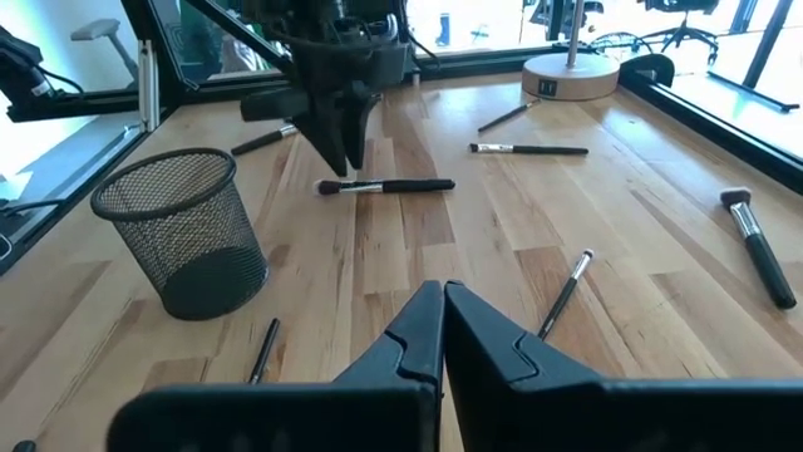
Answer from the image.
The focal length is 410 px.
### Gripper's trailing side when heading for the silver ferrule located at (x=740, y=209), camera view: right or left?
left

### Would a small leftward step of the gripper, as seen by the wrist camera, shrink its side-to-side gap to the silver ferrule?
no

